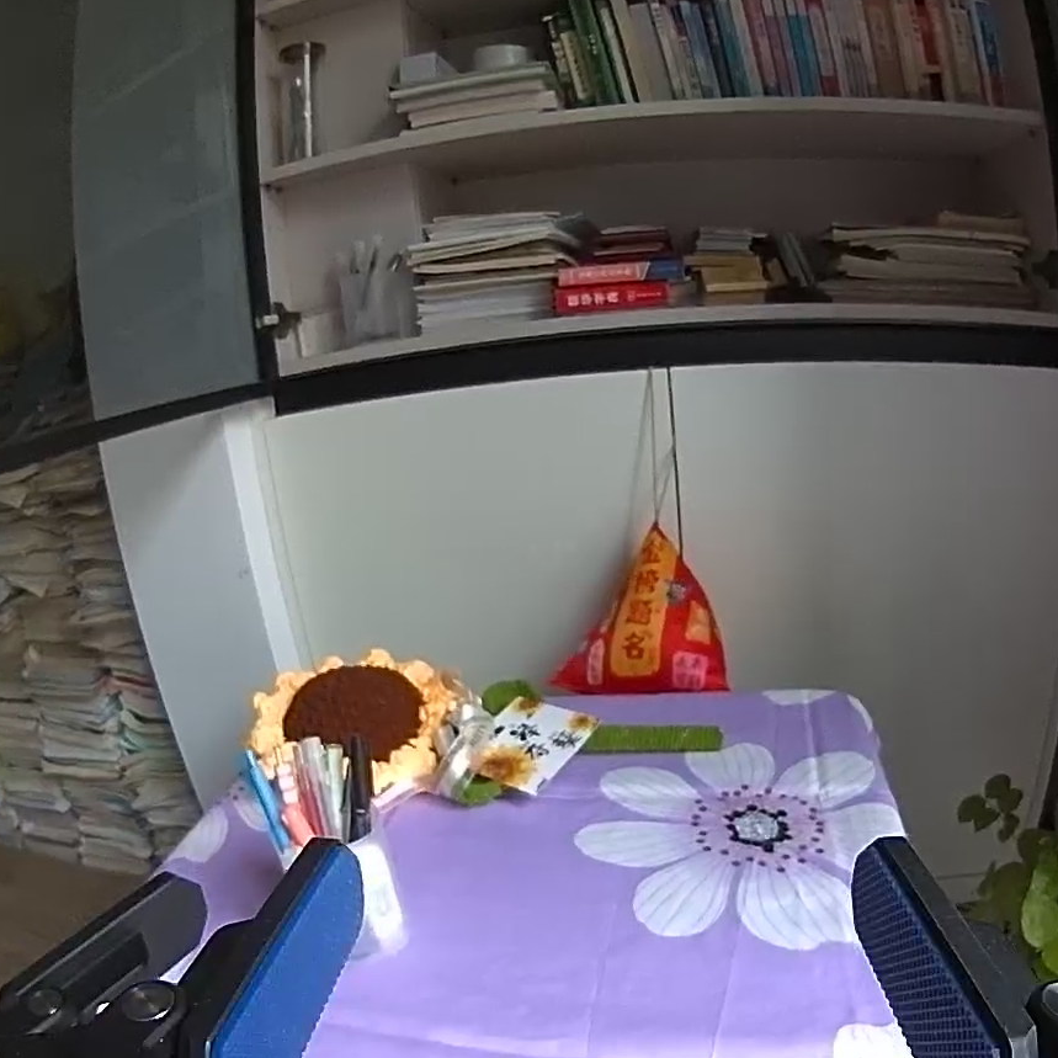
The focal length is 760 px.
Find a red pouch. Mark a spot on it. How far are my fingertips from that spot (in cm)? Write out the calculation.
Where the fingertips would meet: pixel (617, 851), depth ≈ 12.9 cm
Red pouch: pixel (662, 637), depth ≈ 79.1 cm
Forward = object depth − fingertip depth = 79.1 − 12.9 = 66.2 cm
Right of the fingertips ≈ 5.2 cm
Down from the fingertips ≈ -4.2 cm
Straight-line distance = √(forward² + right² + down²) = √(66.2² + 5.2² + (-4.2)²) = 66.5 cm
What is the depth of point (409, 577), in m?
0.950
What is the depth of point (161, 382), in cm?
77.3
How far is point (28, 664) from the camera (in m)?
1.135
